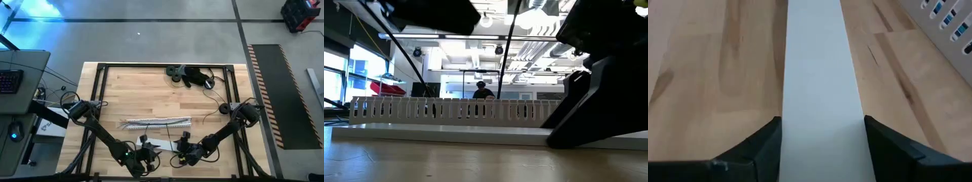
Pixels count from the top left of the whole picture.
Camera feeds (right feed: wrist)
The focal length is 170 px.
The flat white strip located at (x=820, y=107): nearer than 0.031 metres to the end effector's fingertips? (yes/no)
yes
